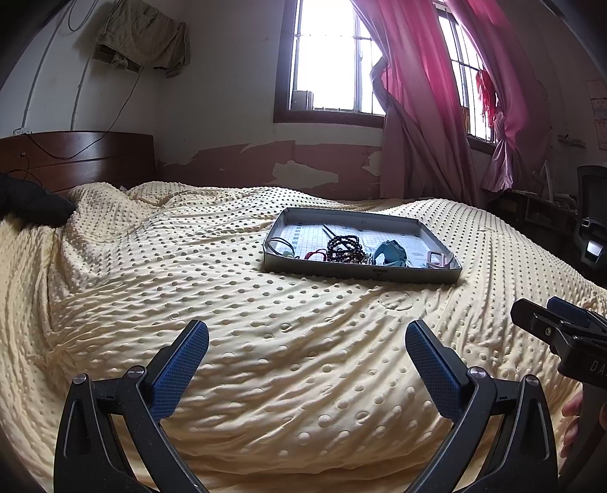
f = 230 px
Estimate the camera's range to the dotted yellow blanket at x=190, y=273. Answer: Estimated at 29.5 centimetres.
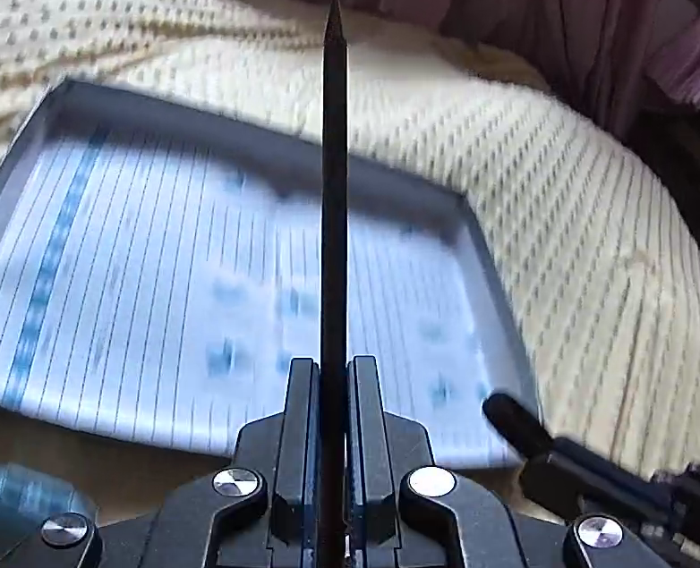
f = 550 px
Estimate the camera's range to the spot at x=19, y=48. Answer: Estimated at 35.9 centimetres.
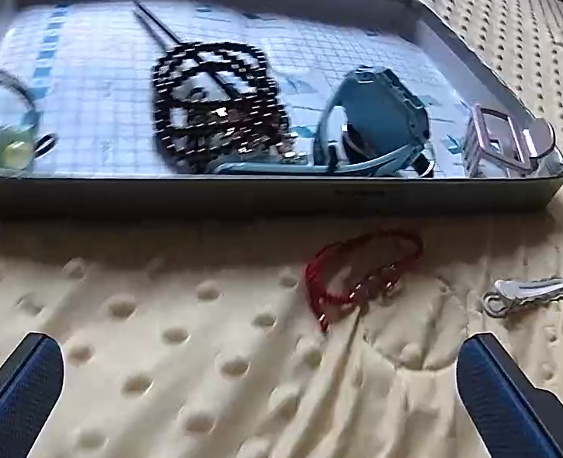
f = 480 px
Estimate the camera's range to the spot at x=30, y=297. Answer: Estimated at 13.8 centimetres.
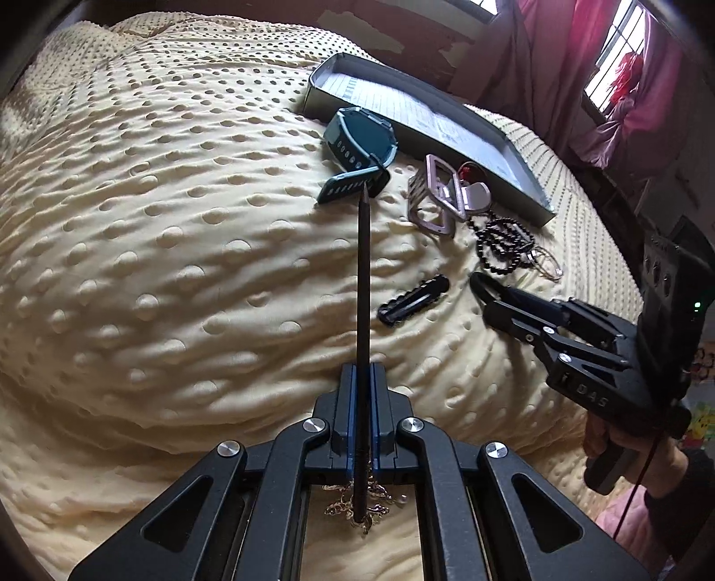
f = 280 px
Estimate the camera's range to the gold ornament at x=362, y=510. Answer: Estimated at 9.9 centimetres.
